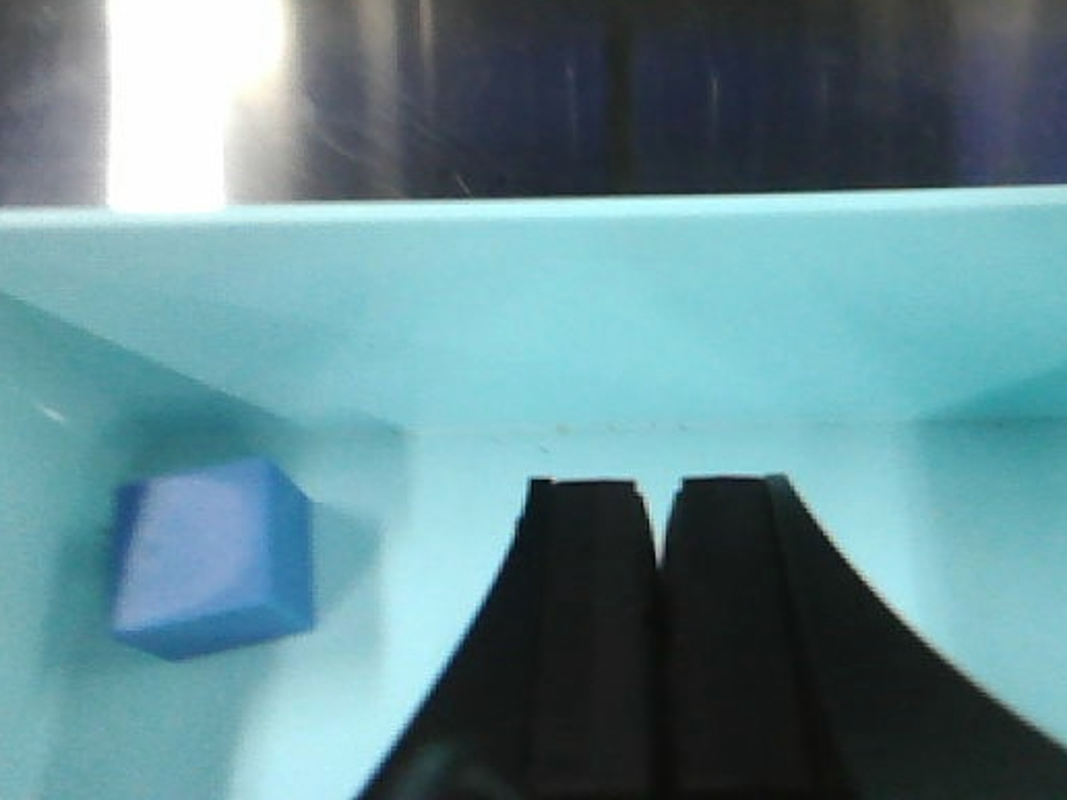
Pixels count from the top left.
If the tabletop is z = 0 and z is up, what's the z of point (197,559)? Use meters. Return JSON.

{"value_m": 0.036}

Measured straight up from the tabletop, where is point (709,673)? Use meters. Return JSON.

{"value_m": 0.183}

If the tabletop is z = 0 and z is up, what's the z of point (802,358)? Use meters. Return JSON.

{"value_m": 0.039}

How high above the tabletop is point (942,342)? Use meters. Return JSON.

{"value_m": 0.046}

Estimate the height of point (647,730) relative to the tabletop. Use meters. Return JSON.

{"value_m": 0.188}

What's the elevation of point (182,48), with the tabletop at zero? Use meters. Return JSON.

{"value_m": 0.000}

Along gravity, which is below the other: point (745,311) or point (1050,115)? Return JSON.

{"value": "point (1050,115)"}

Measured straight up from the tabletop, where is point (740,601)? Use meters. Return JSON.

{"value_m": 0.178}

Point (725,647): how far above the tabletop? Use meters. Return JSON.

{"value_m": 0.181}

